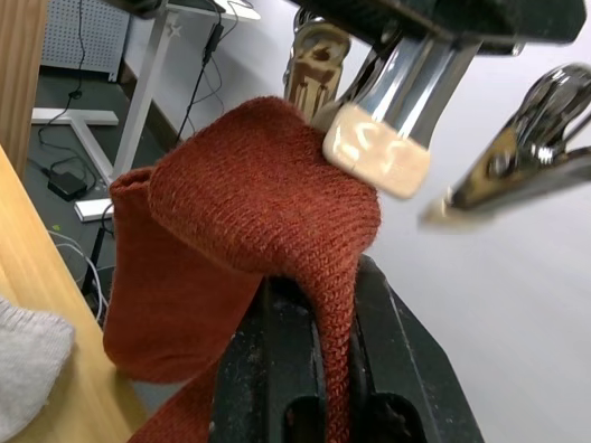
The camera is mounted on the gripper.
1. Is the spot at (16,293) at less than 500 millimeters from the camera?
Yes.
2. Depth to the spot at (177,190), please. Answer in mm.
80 millimeters.
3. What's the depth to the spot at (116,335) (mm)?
207 millimeters.
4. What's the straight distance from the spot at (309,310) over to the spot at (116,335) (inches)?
6.6 inches.
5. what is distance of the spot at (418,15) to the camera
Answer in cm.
7.2 centimeters.
